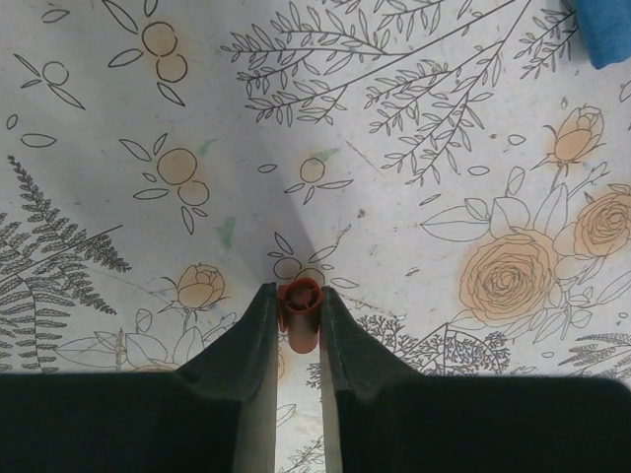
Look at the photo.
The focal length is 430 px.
distance camera point (79, 44)
a. 2.6 inches
b. 14.5 inches
c. 8.2 inches
d. 4.6 inches
d.
Camera distance of point (154, 424)?
a. 2.8 inches
b. 1.4 inches
b.
How far off is point (5, 208) from whoever took this picture?
a. 11.0 inches
b. 5.2 inches
b.
Is point (187, 298) more in the foreground than point (298, 400)?
a. Yes
b. No
a.
Distance from point (154, 424) to point (95, 197)?
a. 3.0 inches
b. 4.6 inches
b.
